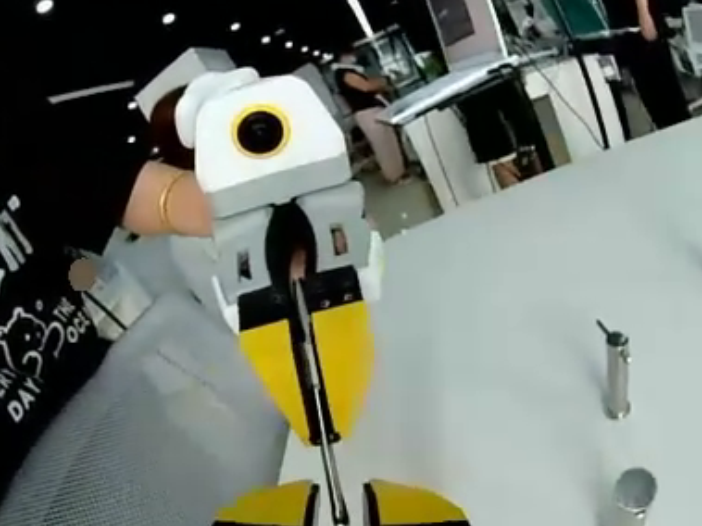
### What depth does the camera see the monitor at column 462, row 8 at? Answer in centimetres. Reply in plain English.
It's about 66.1 centimetres away.

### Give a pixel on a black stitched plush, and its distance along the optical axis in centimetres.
I'd need a view that shows the black stitched plush, and this one doesn't.

